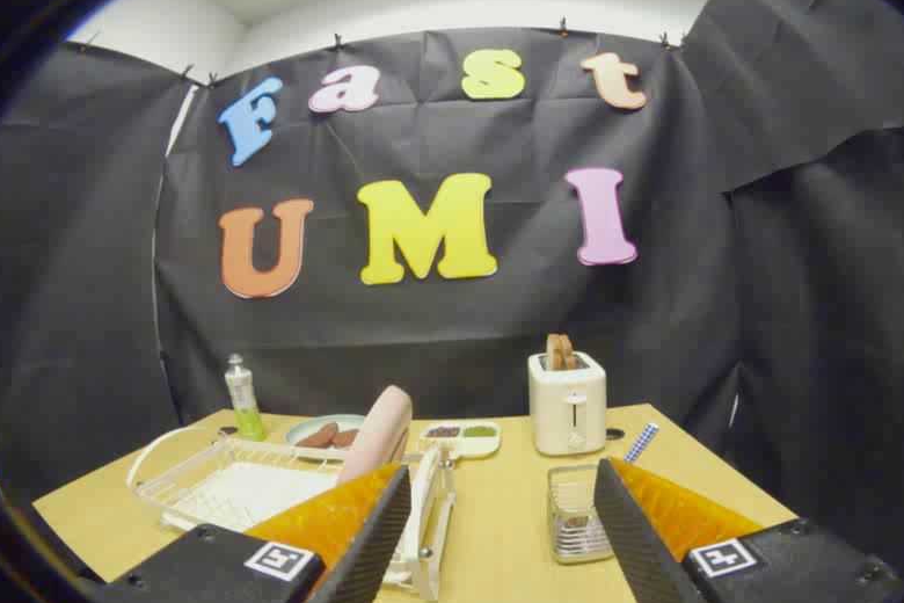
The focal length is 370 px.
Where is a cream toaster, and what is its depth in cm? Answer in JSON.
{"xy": [568, 391], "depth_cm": 60.0}
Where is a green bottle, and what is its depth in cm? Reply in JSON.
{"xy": [239, 377], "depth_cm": 60.0}
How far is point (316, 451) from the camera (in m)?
0.483
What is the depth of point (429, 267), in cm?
91.9
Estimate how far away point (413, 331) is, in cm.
91.8
